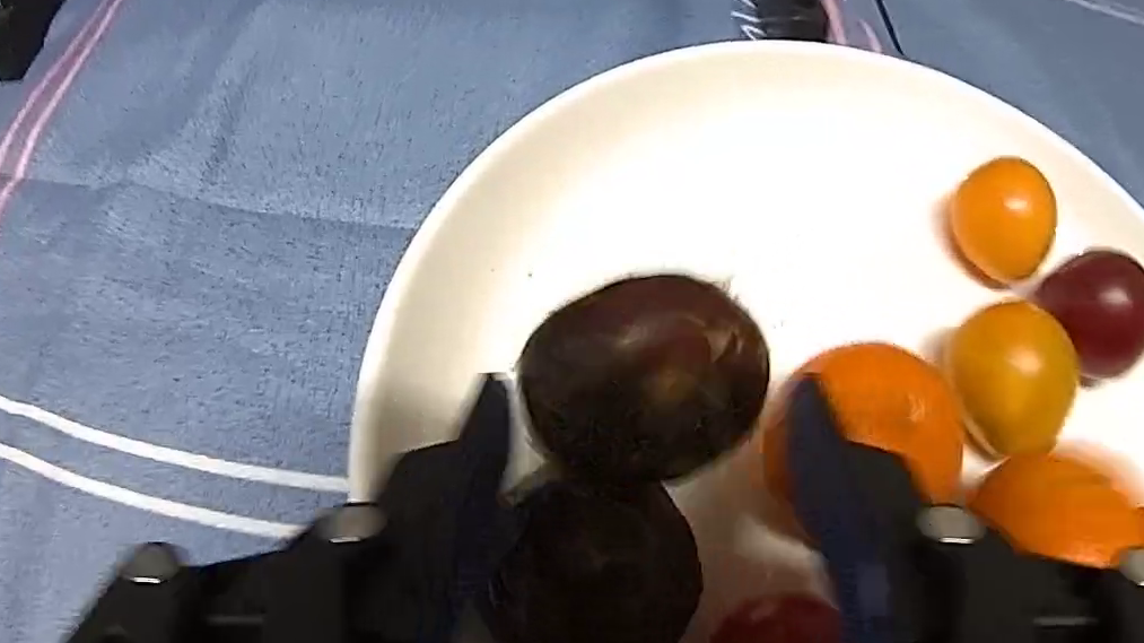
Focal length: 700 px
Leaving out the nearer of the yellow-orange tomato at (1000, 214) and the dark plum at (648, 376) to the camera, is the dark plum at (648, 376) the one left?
No.
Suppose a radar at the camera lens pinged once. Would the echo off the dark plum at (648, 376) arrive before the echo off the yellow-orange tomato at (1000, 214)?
Yes.
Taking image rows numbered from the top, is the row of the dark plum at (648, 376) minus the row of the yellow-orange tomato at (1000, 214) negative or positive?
Positive.
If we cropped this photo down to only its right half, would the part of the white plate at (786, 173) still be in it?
Yes.
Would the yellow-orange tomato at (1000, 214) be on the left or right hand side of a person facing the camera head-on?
Left.
